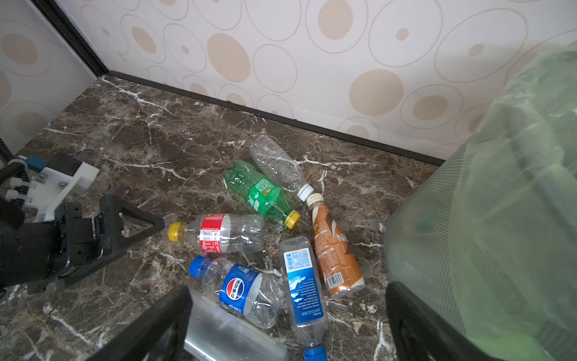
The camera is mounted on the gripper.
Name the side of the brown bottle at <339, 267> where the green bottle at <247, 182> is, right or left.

left

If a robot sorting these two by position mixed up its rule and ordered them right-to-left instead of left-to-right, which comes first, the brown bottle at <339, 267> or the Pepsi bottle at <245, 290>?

the brown bottle

